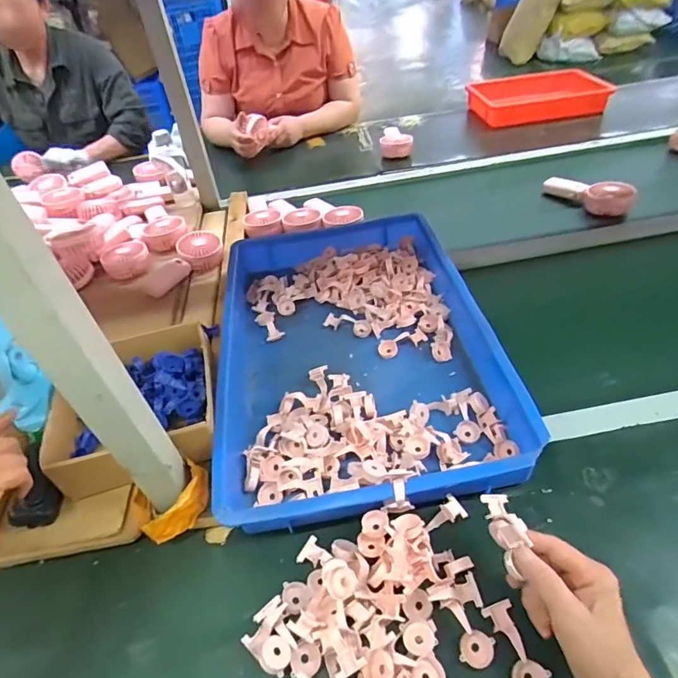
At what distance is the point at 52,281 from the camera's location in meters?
0.334

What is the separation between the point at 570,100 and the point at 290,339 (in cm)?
115.1

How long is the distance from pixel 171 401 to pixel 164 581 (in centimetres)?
20.9

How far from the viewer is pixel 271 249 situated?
33.92 inches

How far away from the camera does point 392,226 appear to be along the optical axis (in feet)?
2.808

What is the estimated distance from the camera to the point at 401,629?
0.419 m

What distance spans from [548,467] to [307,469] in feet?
0.942

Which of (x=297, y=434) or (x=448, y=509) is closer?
(x=448, y=509)

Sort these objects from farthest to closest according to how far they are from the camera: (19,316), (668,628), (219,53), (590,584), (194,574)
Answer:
(219,53)
(194,574)
(668,628)
(590,584)
(19,316)

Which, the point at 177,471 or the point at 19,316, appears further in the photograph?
the point at 177,471

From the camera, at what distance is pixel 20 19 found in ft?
3.988

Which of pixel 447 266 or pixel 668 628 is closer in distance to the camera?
pixel 668 628

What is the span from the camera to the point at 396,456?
544mm

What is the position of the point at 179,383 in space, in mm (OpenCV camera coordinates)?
(-212, 59, 606)

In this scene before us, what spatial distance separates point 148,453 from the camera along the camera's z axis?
18.06 inches

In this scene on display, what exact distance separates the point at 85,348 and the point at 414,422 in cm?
37.6

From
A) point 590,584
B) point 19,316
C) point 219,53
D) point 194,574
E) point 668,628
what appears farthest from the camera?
point 219,53

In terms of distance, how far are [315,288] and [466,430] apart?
1.164 ft

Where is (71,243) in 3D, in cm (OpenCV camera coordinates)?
(-49.4, -17.6, 83.9)

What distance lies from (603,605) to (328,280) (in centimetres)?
57.1

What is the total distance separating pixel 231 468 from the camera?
52.9cm

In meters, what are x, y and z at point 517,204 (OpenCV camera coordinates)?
(0.537, -0.404, 1.366)

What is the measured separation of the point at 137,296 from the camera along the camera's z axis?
0.830 metres
